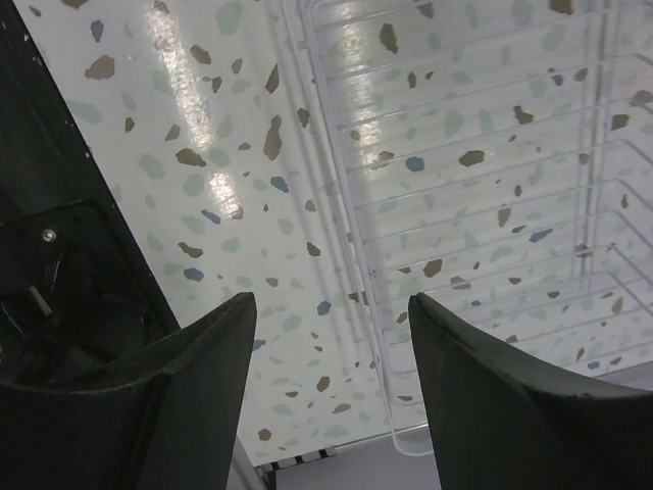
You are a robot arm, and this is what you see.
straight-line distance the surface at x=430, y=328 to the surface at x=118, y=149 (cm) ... 25.3
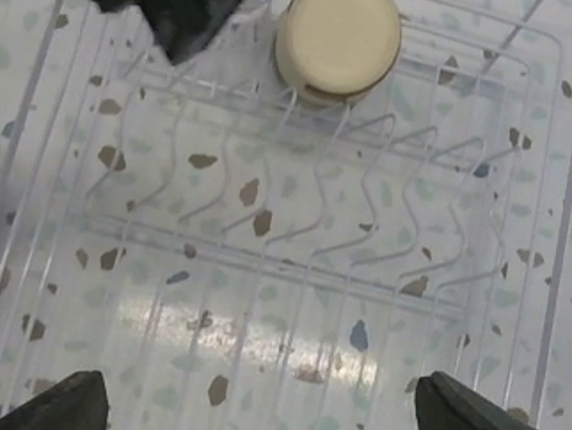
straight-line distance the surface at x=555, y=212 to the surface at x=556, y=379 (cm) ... 12.2
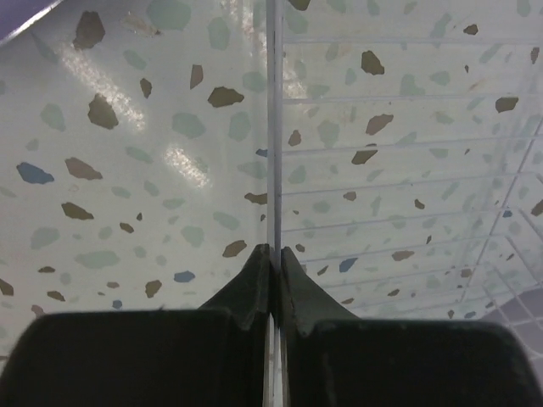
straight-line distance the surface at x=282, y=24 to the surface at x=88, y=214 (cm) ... 16.7
